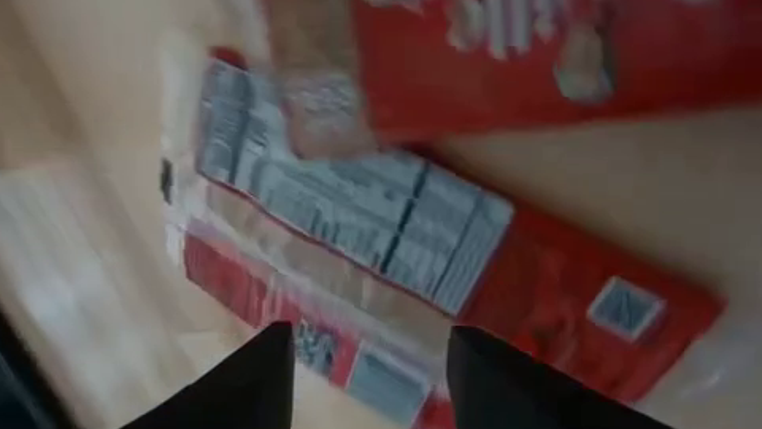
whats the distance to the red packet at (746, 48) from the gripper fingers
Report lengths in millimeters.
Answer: ~84 mm
